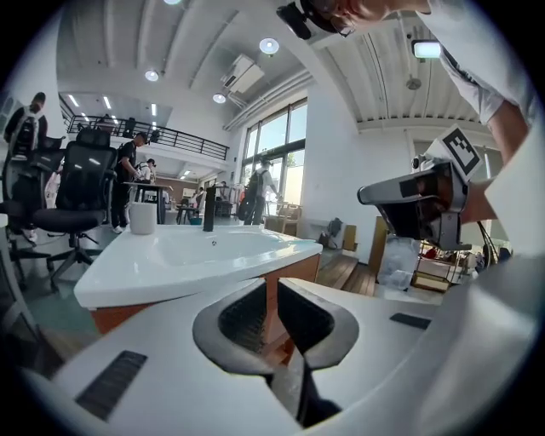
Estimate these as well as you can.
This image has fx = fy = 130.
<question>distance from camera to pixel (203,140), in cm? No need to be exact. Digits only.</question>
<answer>551</answer>
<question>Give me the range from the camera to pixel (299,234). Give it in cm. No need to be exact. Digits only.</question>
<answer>327</answer>
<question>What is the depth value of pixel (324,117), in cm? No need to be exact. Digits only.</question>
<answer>285</answer>
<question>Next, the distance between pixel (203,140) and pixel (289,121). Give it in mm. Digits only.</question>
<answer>4354</answer>
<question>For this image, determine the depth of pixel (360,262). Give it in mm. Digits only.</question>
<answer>2290</answer>
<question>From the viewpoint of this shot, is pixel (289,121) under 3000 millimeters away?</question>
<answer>No.</answer>
